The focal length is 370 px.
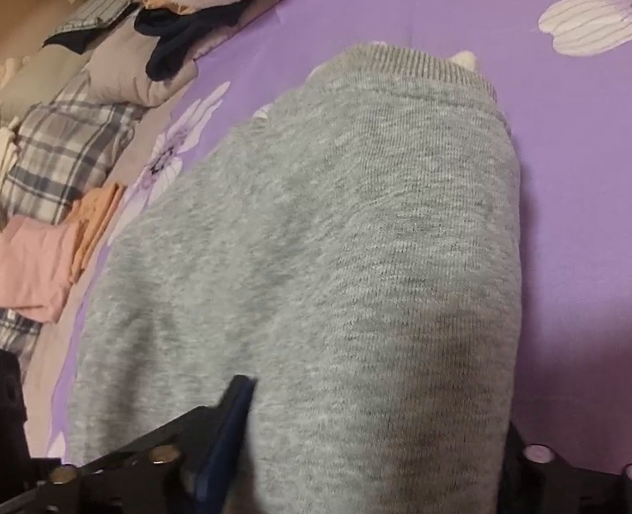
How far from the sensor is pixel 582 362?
0.087m

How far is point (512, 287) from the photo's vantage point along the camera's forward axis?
0.262 ft

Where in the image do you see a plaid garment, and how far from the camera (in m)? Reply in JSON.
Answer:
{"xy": [64, 146], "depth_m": 0.691}

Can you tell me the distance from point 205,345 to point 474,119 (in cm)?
11.3

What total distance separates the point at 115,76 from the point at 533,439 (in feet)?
3.239

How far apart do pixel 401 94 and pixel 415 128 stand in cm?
1.5

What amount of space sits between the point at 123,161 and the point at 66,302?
33.8cm

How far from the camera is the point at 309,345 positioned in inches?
3.35

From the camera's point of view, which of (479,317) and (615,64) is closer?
(479,317)

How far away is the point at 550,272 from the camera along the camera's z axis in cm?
10.7

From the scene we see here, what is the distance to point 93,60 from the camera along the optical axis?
74.8 cm

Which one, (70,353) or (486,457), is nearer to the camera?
(486,457)

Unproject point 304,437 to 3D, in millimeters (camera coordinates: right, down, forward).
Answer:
(-3, 39, 74)

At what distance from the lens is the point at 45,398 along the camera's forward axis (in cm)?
40.9

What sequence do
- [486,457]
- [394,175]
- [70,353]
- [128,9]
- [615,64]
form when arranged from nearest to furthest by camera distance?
1. [486,457]
2. [394,175]
3. [615,64]
4. [70,353]
5. [128,9]

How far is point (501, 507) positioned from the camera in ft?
0.196

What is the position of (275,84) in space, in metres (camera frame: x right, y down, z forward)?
(-0.044, -0.178, 0.351)

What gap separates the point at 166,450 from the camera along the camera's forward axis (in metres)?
0.075
